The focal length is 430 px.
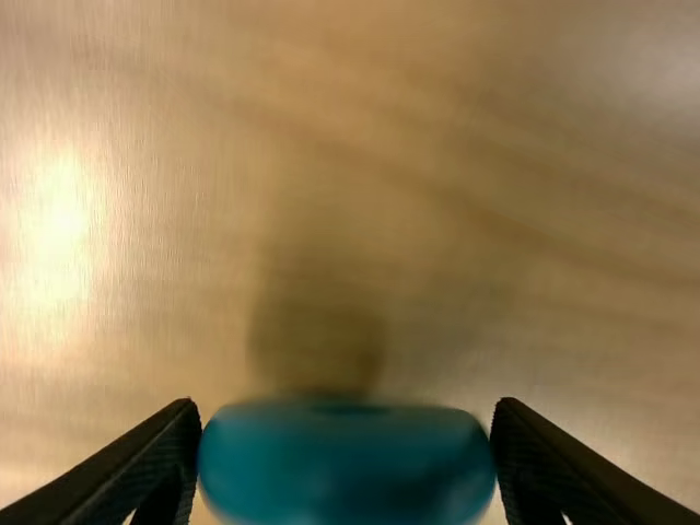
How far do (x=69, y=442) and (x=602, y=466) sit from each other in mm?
134

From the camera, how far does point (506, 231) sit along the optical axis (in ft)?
0.407

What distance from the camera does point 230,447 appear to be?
8.0cm

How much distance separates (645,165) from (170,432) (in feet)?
0.474

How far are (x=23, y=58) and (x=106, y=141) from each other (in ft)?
0.077

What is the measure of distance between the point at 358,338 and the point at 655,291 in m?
0.100

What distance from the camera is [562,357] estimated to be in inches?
5.50

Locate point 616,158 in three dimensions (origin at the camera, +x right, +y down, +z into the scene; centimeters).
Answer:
(8.0, -3.1, 12.3)

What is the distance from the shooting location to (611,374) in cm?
14.5

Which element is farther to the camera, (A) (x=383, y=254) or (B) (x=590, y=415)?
(B) (x=590, y=415)

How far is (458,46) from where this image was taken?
10.8 centimetres

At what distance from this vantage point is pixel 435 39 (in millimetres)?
107

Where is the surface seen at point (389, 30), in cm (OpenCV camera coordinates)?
(1.2, -5.8, 10.5)

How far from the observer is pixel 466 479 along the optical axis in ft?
0.261

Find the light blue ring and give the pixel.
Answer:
(347, 467)

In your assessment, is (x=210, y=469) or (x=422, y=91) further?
(x=422, y=91)

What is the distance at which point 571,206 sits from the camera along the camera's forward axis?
12.5 centimetres

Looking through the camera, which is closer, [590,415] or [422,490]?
[422,490]
